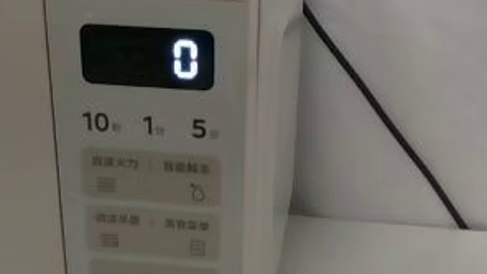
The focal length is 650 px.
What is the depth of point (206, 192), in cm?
27.4
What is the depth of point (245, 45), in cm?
25.0
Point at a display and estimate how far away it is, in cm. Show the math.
Position in the image: (139, 56)
Opposite edges: (81, 53), (213, 60)
Size in the image = sqrt((213 - 81)^2 + (60 - 53)^2) = 132 px
Physical size: about 5.3 cm
Distance from the camera = focal length * physical size / size in the image = 650 * 5.3 / 132 = 26.1 cm
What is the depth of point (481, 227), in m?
0.604
